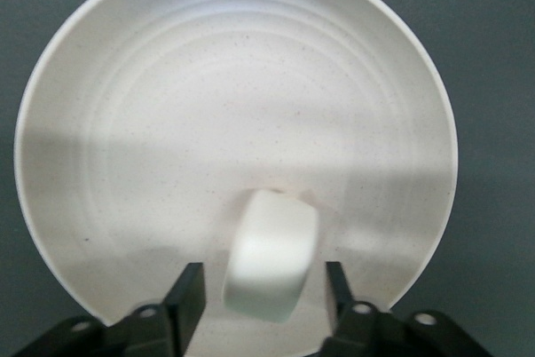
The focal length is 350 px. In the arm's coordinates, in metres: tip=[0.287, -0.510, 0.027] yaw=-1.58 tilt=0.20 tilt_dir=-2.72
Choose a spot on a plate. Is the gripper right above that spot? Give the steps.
Plate: pixel (222, 75)
Going straight down, the gripper lands at: (265, 293)
Offset right in the picture ≈ -0.016 m
Offset up in the picture ≈ 0.101 m
Picture right, in the arm's axes = (cos(yaw), sin(yaw)) = (cos(-1.58), sin(-1.58)) = (-0.009, -1.000)
Picture up, in the arm's axes = (-sin(yaw), cos(yaw)) = (1.000, -0.009)
Move = offset right * picture right + offset up * picture up = -0.016 * (-0.009, -1.000) + 0.101 * (1.000, -0.009) = (0.101, 0.015) m
Target = tip + move = (0.287, -0.510) + (0.101, 0.015) = (0.388, -0.495) m
Length of the move = sqrt(0.101^2 + 0.015^2) = 0.102 m
Lined up (within 0.02 m)? 0.102 >= 0.02, so no
